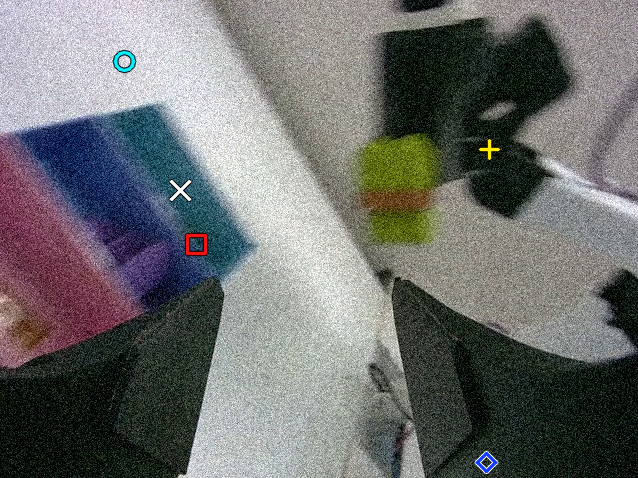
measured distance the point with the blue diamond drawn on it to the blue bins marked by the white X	378 mm
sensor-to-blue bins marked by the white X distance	395 mm
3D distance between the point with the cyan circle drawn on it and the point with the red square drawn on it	236 mm
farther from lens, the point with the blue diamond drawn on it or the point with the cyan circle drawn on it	the point with the cyan circle drawn on it
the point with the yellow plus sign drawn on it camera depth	349 mm
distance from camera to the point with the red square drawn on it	415 mm
